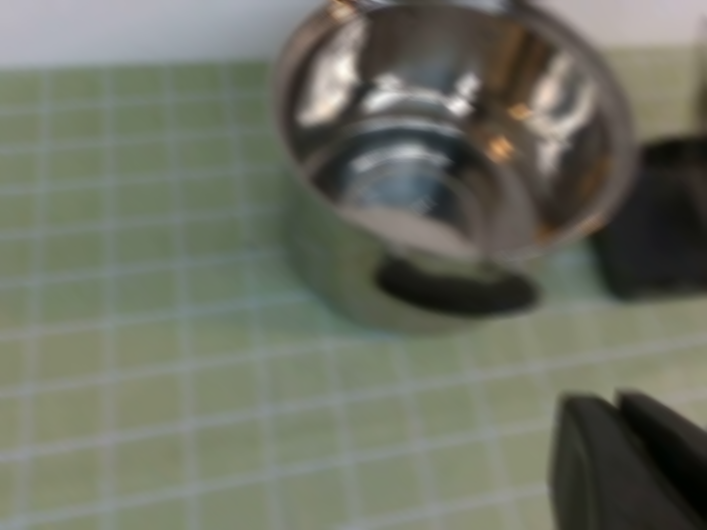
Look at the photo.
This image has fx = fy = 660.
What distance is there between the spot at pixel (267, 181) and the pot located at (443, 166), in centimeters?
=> about 14.8 centimetres
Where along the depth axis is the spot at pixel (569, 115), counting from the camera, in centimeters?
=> about 49.0 centimetres
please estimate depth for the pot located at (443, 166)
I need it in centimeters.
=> about 56.3 centimetres
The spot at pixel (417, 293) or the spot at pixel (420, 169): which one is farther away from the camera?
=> the spot at pixel (420, 169)
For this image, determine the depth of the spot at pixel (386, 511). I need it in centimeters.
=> about 42.4 centimetres
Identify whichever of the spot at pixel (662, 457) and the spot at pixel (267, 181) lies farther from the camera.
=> the spot at pixel (267, 181)
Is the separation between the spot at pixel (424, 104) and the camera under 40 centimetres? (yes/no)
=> no
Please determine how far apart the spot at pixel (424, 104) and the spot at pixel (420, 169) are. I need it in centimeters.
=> about 5.3 centimetres
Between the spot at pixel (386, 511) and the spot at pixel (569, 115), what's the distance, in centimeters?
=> about 30.7 centimetres
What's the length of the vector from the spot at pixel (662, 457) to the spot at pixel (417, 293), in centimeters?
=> about 23.7 centimetres
